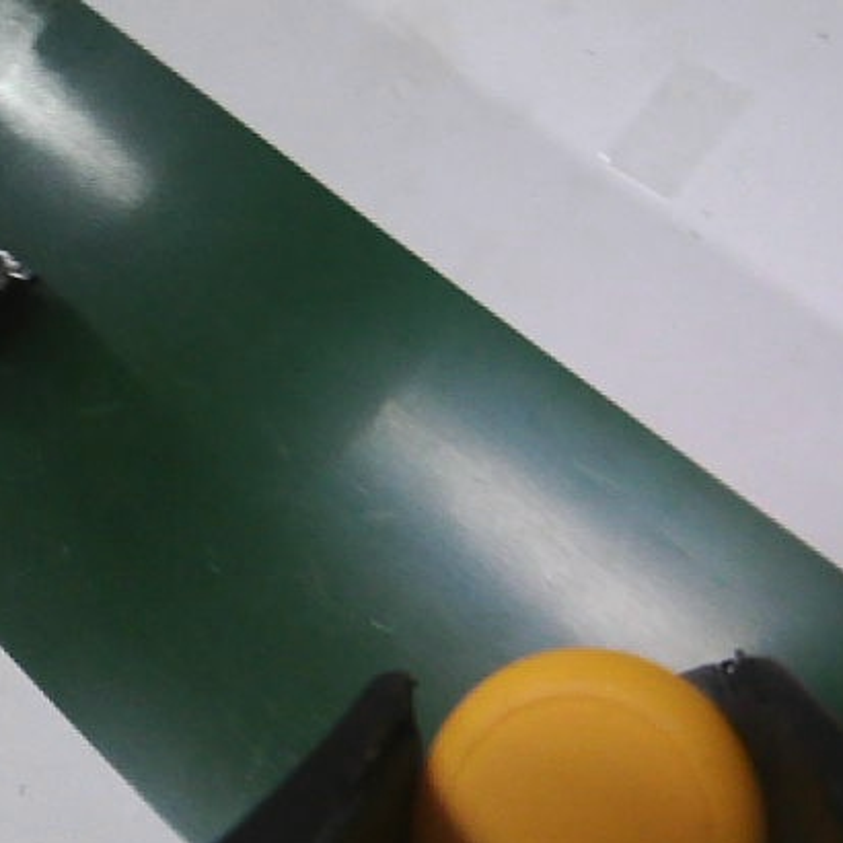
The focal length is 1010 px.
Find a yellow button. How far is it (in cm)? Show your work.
Pixel: (589, 827)
Opposite edges: (416, 818), (761, 818)
Size in pixels = 761 − 416 = 345 px
Physical size ≈ 3.3 cm
Depth = focal length × physical size / size in pixels = 1010 × 3.3 / 345 = 9.7 cm
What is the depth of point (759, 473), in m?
0.312
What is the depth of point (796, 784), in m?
0.087
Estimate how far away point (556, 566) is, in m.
0.245
